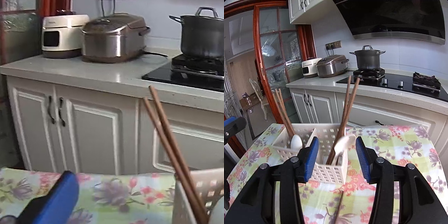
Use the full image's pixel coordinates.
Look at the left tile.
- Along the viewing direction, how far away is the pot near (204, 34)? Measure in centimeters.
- 77.5 centimeters
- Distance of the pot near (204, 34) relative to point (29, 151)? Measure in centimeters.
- 105.9 centimeters
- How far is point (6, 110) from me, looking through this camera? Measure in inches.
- 55.5 inches
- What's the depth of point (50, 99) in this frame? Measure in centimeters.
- 100.0 centimeters
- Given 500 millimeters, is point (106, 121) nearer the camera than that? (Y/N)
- N
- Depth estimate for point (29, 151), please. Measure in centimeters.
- 125.3 centimeters
